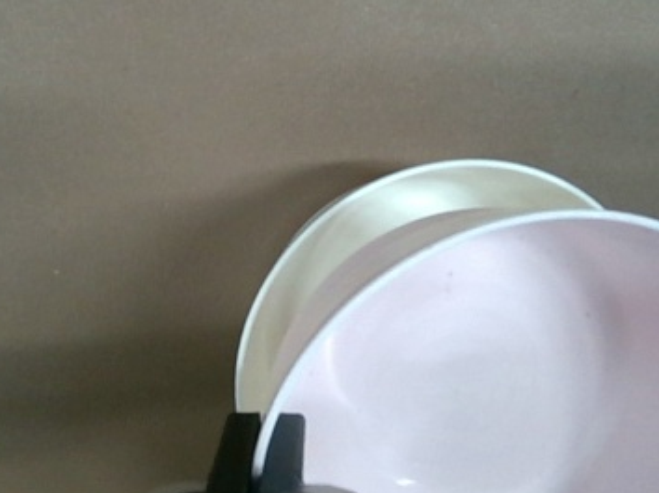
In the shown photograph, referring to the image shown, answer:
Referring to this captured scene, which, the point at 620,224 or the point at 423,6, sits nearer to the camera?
the point at 620,224

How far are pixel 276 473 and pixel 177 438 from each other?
0.325ft

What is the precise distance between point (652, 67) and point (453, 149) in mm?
69

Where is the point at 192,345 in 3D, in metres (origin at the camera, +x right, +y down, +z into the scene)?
(-0.042, 0.030, 0.221)

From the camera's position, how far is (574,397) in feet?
0.707

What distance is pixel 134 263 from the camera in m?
0.212

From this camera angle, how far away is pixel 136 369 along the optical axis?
22.0 centimetres

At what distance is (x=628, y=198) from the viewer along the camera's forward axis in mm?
233

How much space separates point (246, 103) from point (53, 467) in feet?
0.417

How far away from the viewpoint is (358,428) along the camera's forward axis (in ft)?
0.670

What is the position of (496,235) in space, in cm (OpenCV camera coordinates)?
(4.5, -0.3, 19.5)

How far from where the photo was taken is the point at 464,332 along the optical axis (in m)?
0.207

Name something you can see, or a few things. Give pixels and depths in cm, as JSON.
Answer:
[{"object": "white bowl", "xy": [403, 205], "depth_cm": 21.6}, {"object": "pink bowl", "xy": [563, 400], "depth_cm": 21.6}]

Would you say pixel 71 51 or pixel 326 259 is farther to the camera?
pixel 326 259

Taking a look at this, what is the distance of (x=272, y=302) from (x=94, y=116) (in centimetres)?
7.5

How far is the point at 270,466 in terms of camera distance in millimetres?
140

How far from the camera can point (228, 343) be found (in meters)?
0.223

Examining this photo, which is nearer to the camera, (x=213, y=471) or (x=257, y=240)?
(x=213, y=471)
